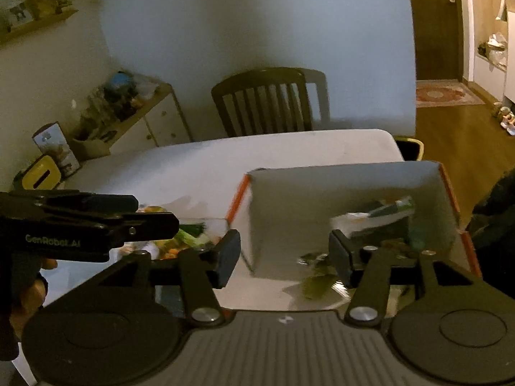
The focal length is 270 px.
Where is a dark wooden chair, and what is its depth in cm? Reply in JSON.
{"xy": [266, 104], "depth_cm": 125.1}
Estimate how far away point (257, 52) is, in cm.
117.9
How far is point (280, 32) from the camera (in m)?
1.11
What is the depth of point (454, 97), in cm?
216.2
